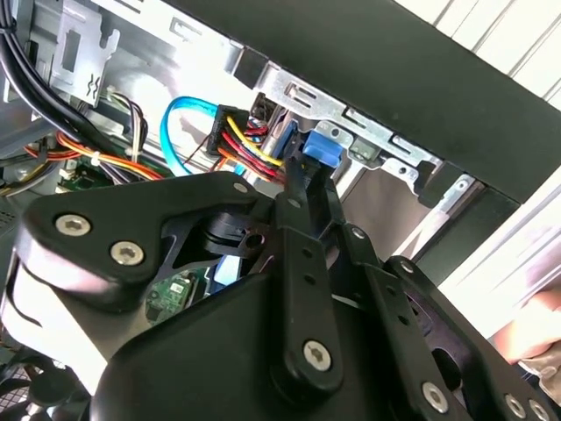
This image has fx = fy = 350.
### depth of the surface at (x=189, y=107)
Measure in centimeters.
18.9 cm

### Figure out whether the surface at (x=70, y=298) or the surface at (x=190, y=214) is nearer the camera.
the surface at (x=70, y=298)

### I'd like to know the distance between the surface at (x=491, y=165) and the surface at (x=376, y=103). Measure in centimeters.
5.4 cm

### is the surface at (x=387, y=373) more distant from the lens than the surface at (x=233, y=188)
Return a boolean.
false

